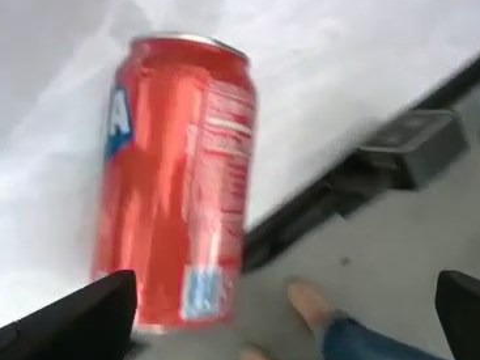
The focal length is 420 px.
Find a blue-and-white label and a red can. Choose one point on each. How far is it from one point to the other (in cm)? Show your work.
Blue-and-white label: at (119, 123), depth ≈ 16.7 cm
Red can: at (181, 115), depth ≈ 16.1 cm
Difference in the image plane ≈ 2.5 cm
Depth difference = 16.7 − 16.1 = 0.6 cm
Straight-line distance = √(difference in the image plane² + depth difference²) = √(2.5² + 0.6²) = 2.6 cm
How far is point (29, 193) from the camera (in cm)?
20.3
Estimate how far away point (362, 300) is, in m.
1.321
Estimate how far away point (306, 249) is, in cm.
122.1
